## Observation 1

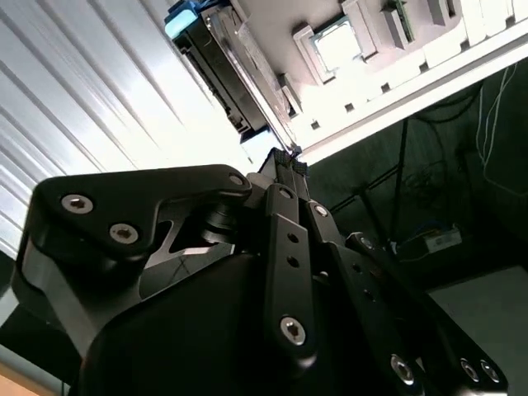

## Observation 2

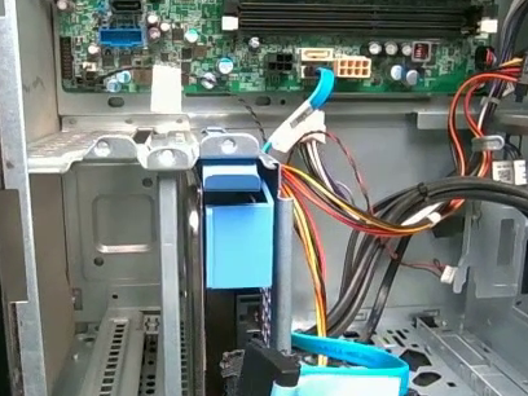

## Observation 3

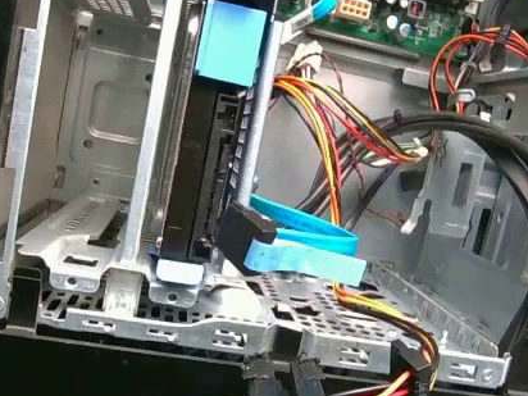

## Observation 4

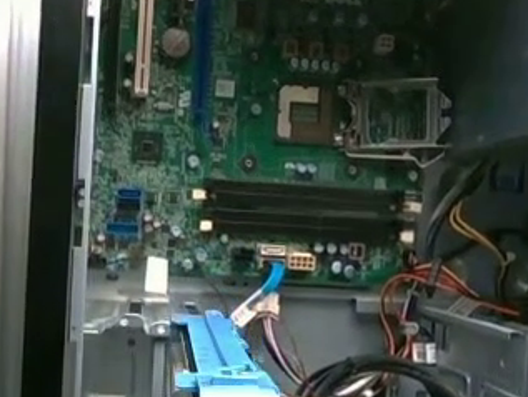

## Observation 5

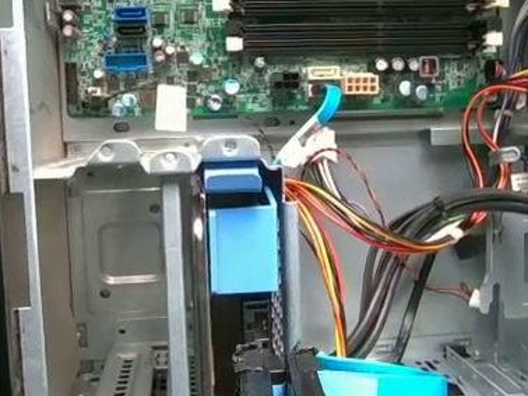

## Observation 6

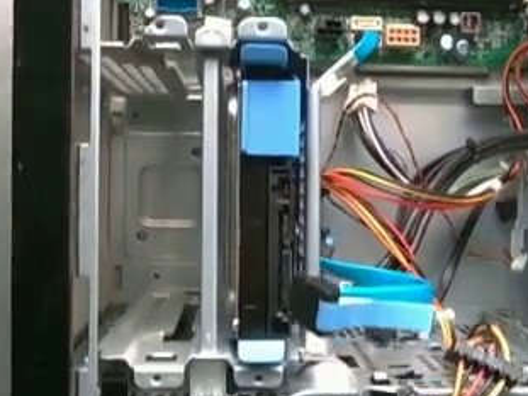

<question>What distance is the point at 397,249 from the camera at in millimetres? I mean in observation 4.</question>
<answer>about 482 mm</answer>
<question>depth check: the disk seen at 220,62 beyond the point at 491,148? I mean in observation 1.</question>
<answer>no</answer>
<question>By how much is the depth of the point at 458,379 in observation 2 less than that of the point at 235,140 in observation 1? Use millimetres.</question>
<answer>76 mm</answer>
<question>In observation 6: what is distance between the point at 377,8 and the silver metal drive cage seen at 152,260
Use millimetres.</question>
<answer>about 194 mm</answer>
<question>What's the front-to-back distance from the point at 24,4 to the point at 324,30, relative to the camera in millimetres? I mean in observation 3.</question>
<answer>about 172 mm</answer>
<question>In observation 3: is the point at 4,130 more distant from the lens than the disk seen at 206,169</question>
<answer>no</answer>
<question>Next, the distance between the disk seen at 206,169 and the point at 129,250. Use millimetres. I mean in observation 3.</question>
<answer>about 40 mm</answer>
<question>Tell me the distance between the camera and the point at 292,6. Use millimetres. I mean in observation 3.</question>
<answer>about 313 mm</answer>
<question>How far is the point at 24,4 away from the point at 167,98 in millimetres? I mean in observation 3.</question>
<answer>about 54 mm</answer>
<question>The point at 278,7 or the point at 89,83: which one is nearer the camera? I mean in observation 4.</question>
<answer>the point at 89,83</answer>
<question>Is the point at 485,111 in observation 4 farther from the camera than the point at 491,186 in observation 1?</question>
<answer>no</answer>
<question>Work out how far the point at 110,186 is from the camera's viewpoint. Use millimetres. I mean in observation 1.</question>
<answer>about 82 mm</answer>
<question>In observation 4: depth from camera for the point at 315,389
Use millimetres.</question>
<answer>about 427 mm</answer>
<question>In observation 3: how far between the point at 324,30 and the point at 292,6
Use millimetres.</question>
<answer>about 26 mm</answer>
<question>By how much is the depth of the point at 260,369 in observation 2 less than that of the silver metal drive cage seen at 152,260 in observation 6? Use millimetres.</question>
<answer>252 mm</answer>
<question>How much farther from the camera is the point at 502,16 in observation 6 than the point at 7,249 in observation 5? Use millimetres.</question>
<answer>237 mm</answer>
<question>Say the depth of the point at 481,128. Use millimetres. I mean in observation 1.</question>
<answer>about 1209 mm</answer>
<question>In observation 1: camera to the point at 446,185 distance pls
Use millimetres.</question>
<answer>about 1337 mm</answer>
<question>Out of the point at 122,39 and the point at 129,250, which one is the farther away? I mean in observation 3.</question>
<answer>the point at 122,39</answer>
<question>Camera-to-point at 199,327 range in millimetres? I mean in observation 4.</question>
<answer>about 240 mm</answer>
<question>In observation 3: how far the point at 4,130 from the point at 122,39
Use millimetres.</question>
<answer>about 177 mm</answer>
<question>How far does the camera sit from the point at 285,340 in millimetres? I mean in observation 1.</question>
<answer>about 62 mm</answer>
